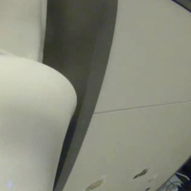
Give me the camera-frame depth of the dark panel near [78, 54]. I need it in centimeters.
15.6

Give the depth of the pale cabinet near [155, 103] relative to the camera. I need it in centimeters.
25.0

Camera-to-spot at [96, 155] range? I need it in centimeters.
25.0

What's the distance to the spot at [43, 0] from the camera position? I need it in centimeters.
13.6

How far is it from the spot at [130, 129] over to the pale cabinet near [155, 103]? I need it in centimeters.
5.0

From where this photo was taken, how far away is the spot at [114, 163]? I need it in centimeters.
29.8

